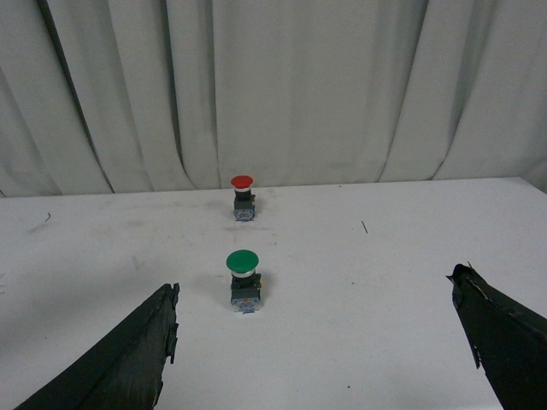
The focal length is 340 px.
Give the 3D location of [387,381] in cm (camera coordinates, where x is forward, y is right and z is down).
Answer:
(34.6, 11.6, 17.7)

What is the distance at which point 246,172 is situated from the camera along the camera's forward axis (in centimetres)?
68.8

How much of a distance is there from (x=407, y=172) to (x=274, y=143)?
284 millimetres

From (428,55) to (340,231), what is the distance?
32.5 centimetres

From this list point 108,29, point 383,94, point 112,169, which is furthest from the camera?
point 112,169

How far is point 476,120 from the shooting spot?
62.8 cm

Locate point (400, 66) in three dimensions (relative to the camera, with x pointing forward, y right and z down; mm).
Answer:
(573, 214, -243)

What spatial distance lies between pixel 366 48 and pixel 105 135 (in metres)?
0.48

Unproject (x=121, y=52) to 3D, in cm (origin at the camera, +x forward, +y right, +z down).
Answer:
(53.1, -24.0, -24.7)

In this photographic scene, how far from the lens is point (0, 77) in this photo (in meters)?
0.57

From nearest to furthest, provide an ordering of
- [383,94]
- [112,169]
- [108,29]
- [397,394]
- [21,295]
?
[397,394]
[21,295]
[108,29]
[383,94]
[112,169]

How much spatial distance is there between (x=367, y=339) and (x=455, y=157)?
464 mm

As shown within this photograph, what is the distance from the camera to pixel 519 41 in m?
0.55

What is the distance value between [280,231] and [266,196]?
0.402 ft

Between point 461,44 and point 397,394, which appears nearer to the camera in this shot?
point 397,394

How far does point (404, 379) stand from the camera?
1.138ft

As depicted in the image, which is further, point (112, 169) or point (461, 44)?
point (112, 169)

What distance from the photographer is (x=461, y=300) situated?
0.316 ft

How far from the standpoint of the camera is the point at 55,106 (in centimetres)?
58.6

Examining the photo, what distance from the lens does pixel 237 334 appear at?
1.313 feet

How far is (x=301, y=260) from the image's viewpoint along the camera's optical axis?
514mm

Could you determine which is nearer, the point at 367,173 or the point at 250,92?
the point at 250,92

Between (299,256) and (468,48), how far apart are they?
1.474 ft
